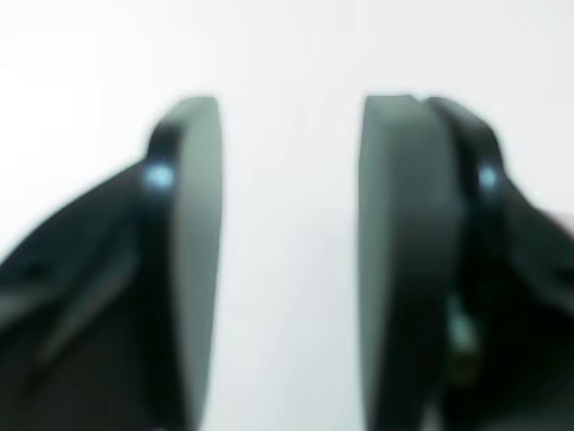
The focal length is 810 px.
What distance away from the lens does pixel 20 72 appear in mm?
235

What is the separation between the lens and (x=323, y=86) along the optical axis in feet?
0.832

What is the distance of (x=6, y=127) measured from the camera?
8.98 inches

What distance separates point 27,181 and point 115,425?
0.469 feet

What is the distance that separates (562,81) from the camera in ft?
0.898

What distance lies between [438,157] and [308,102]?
160 mm

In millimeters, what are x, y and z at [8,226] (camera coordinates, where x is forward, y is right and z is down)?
(217, -74, 3)

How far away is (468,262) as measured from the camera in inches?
3.55

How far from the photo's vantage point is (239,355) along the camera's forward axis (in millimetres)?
217

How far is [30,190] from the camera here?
0.222 m

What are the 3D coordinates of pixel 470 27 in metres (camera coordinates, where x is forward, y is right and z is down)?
(0.274, 0.062, -0.064)

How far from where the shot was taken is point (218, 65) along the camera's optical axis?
249 mm

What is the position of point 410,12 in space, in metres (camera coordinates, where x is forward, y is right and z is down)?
(0.272, 0.042, -0.068)

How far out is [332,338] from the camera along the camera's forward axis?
22.4 centimetres

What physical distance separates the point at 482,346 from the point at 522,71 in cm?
19.9

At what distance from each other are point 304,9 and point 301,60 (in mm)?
20
